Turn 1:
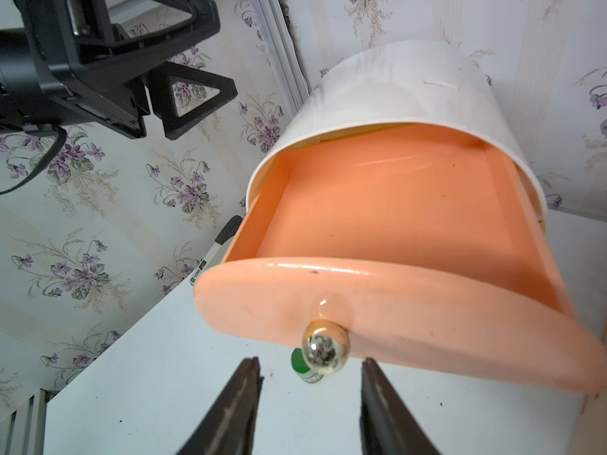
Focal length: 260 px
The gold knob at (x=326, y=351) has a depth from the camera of 11.5 centimeters.
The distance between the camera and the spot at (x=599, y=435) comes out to 16.0 centimeters.
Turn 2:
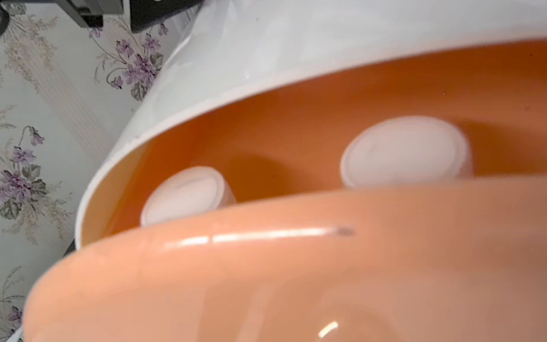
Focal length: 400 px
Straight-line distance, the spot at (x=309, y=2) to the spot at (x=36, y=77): 43.4 centimeters.
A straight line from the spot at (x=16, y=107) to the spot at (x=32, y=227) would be 14.0 centimeters long.
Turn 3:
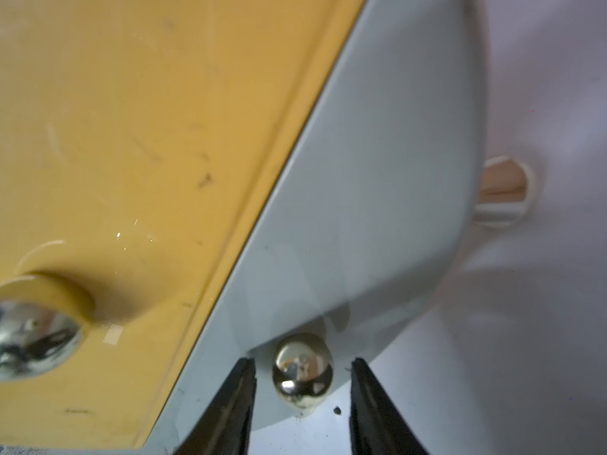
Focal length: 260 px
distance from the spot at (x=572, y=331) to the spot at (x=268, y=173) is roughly 10.2 centimeters
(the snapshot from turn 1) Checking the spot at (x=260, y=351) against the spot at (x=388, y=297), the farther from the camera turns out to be the spot at (x=260, y=351).
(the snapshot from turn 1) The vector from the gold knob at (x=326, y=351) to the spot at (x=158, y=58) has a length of 17.4 centimeters.
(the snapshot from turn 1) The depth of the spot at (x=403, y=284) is 9.0 centimeters.
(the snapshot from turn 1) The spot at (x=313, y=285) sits 10.2 centimeters from the camera.
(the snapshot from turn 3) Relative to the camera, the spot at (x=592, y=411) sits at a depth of 7.4 centimeters.
